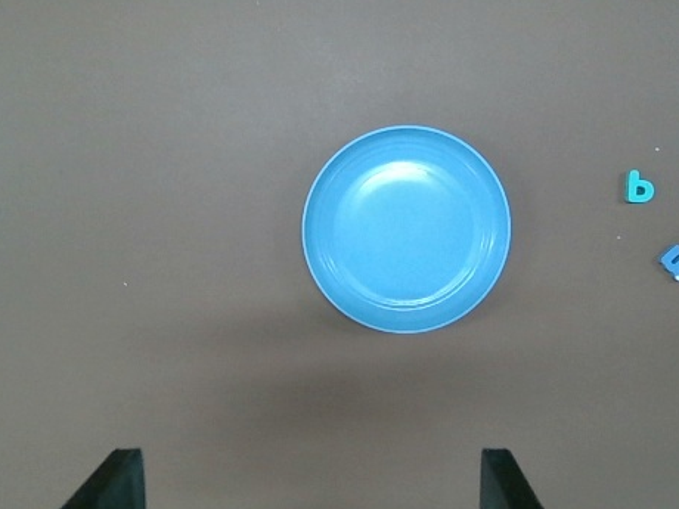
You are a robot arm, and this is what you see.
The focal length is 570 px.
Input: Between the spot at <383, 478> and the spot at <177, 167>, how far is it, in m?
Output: around 0.380 m
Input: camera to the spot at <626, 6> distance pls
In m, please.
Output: around 0.531 m
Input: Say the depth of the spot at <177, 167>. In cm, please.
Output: around 55.7 cm
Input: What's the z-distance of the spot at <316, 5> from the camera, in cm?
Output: around 53.5 cm
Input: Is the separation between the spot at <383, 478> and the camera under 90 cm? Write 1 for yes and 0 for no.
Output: 1
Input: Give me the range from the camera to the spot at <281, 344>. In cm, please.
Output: around 58.0 cm
